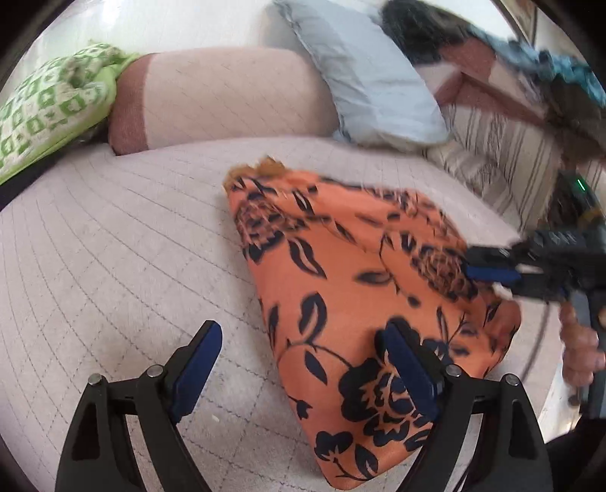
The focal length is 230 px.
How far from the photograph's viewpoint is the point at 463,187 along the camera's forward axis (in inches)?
18.67

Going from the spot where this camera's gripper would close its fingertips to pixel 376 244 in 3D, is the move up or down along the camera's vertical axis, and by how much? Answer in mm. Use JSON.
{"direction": "up", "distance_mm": 49}

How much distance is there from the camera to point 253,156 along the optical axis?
0.354 metres

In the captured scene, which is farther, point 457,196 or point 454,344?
point 457,196

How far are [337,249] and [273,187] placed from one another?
91 mm

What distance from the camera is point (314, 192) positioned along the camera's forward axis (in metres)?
0.233

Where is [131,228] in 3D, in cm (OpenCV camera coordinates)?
(-19.2, -3.7, 21.1)

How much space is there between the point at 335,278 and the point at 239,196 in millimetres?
122

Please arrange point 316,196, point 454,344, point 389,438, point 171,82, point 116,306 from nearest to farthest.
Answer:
1. point 389,438
2. point 454,344
3. point 116,306
4. point 316,196
5. point 171,82

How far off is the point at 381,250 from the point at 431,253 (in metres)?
0.061

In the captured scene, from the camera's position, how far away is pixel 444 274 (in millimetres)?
190

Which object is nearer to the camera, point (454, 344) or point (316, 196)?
point (454, 344)

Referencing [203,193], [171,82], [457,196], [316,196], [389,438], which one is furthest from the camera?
[457,196]

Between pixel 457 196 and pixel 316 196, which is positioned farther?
pixel 457 196

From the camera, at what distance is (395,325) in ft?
0.346

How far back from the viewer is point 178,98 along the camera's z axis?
12.93 inches

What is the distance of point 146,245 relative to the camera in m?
0.200

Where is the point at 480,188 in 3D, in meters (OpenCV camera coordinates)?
(0.472, -0.190, 0.459)

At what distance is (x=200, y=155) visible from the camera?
1.110 ft

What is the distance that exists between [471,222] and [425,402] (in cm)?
44.0

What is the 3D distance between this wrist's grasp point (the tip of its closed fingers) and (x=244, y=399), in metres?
0.072

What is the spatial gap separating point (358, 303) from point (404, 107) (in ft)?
1.632

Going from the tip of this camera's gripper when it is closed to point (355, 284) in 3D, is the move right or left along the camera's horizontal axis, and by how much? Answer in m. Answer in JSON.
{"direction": "right", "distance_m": 0.034}

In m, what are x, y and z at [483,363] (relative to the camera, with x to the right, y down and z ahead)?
(0.138, 0.078, 0.123)

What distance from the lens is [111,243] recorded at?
0.191 meters

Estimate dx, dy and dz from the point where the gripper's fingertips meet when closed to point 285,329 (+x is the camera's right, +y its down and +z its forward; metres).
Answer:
(-0.009, 0.005, 0.000)

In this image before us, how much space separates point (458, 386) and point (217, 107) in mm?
527
